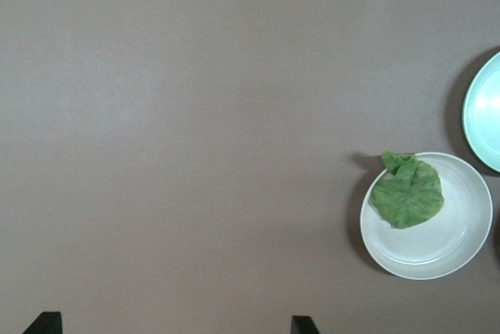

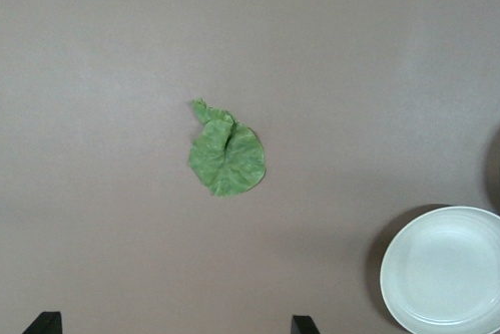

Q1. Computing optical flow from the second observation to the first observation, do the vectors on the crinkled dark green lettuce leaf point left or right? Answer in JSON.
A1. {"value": "right"}

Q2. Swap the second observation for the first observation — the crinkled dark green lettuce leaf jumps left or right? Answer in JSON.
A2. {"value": "right"}

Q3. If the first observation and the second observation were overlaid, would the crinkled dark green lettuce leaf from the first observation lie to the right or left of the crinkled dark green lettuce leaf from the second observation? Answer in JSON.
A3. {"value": "right"}

